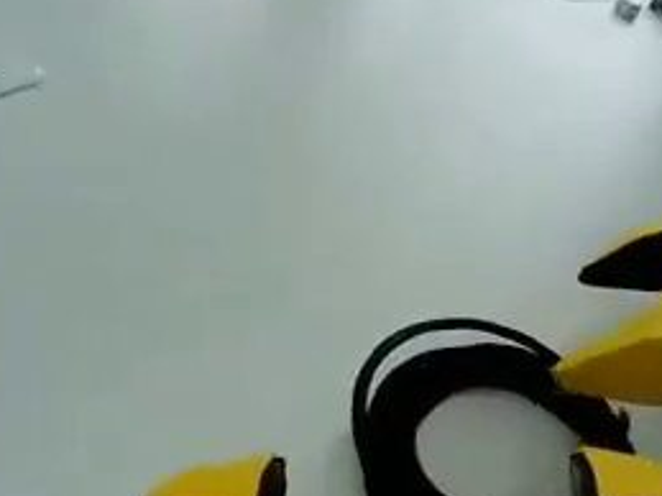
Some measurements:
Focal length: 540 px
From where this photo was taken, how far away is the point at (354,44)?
43.9 centimeters.

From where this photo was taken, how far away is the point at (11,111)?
28.4 centimeters.

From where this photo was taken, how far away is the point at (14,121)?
27.7 centimeters.

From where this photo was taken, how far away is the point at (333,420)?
19.3 centimeters.

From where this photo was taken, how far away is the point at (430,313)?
23.9 centimeters.

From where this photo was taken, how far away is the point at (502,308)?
24.9 centimeters.

